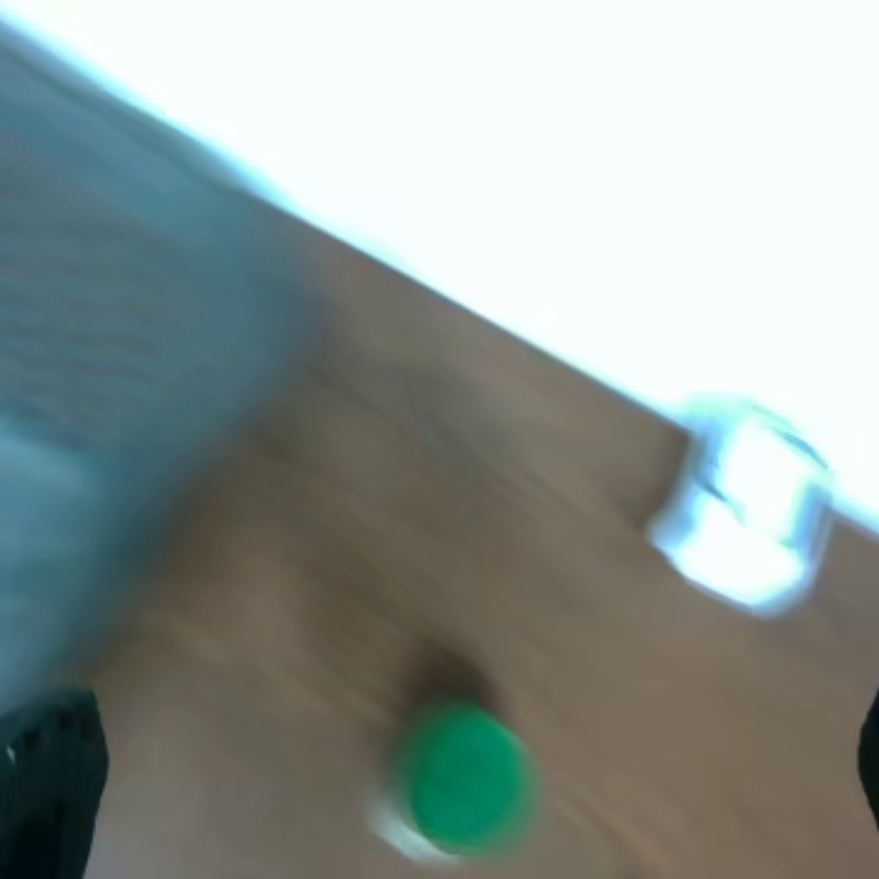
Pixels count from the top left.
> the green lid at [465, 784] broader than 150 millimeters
no
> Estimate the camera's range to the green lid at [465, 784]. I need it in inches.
approximately 15.8 inches
